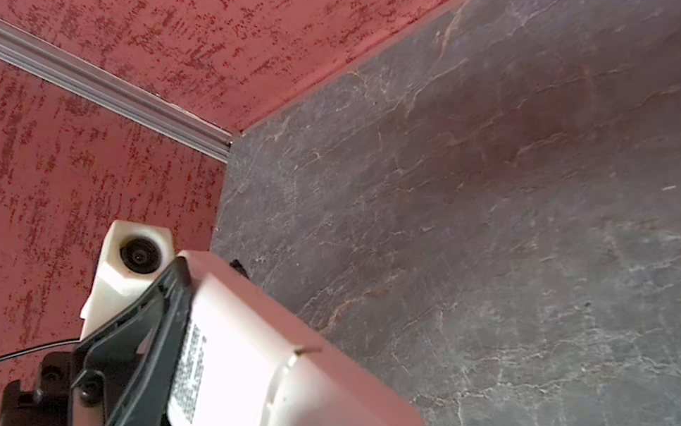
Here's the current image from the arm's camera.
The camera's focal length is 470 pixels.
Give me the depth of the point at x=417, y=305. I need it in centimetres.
Relative to the camera, the point at x=417, y=305 sits at a depth of 38 cm.
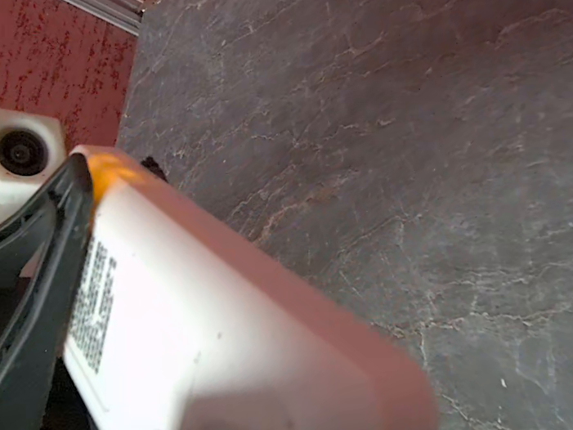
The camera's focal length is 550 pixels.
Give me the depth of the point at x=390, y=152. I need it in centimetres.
Relative to the camera, the point at x=390, y=152 sits at a depth of 37 cm.
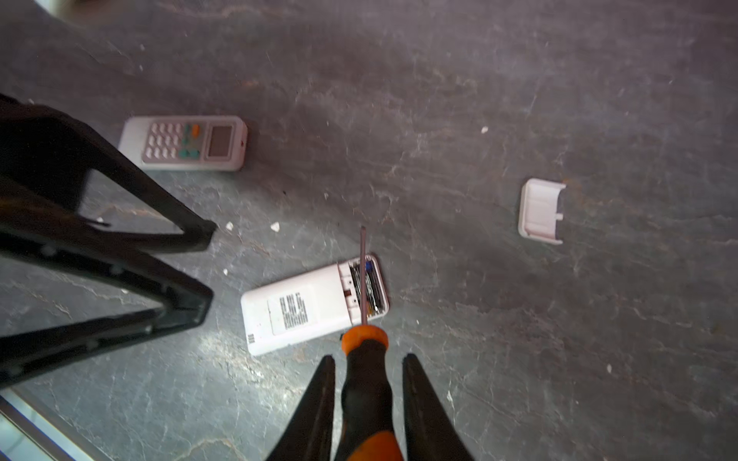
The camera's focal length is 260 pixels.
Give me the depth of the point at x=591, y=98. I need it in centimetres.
Relative to the camera, the point at x=591, y=98 sits at a depth of 28 cm.
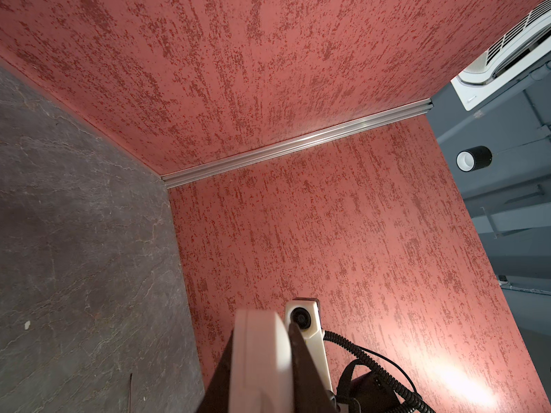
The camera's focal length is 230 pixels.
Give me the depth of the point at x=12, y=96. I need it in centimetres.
Relative to the camera, the point at x=12, y=96 sits at a depth of 27 cm.
